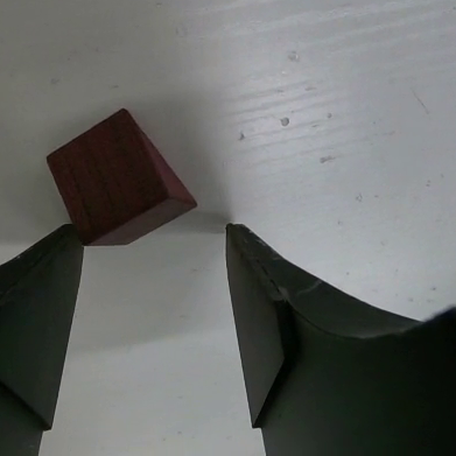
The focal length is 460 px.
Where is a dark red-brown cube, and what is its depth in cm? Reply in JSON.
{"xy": [120, 190], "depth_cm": 12.9}
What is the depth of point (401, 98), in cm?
13.3
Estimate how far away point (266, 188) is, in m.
0.147
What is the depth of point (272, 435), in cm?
8.8
